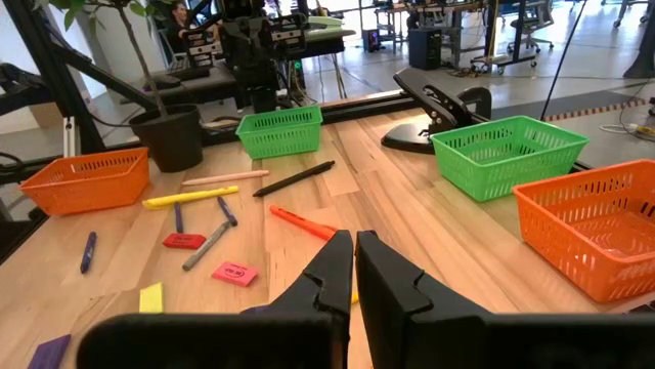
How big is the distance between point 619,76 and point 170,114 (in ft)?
13.965

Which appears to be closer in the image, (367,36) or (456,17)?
(456,17)

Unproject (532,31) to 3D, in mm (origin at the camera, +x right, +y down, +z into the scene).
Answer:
(2764, -2055, 4372)

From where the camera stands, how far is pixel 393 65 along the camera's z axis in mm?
4794

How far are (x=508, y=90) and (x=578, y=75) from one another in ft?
2.653

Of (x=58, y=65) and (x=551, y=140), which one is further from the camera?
(x=58, y=65)

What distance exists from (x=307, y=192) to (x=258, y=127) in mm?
247

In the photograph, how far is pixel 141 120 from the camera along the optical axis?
62.8cm

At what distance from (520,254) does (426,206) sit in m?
0.119

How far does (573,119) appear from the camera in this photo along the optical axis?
8.750ft

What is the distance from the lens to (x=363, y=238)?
0.326ft

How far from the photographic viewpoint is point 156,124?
1.799 feet

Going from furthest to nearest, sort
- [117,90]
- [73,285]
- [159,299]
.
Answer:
1. [117,90]
2. [73,285]
3. [159,299]

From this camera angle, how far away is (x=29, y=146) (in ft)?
11.609

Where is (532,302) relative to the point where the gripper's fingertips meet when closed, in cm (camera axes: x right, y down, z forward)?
(16.0, 7.7, 16.1)

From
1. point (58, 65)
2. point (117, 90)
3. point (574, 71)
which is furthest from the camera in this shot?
point (574, 71)

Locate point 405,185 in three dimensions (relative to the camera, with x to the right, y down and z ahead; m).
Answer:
(0.112, -0.001, 0.461)

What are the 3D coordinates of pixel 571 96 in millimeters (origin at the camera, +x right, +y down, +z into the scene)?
(2325, -839, 3098)

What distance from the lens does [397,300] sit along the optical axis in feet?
0.222

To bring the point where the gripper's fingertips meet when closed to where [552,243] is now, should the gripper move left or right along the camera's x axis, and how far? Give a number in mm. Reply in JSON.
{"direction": "right", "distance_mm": 185}

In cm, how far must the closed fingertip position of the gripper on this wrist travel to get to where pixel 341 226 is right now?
28.9

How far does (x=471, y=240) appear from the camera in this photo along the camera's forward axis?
13.58 inches

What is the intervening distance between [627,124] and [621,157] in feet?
2.111

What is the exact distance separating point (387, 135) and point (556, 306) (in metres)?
0.383

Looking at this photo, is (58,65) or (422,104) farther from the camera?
(58,65)

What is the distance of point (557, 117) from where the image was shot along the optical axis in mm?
2708

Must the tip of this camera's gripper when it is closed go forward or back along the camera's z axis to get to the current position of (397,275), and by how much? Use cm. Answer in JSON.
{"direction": "back", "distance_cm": 3.5}
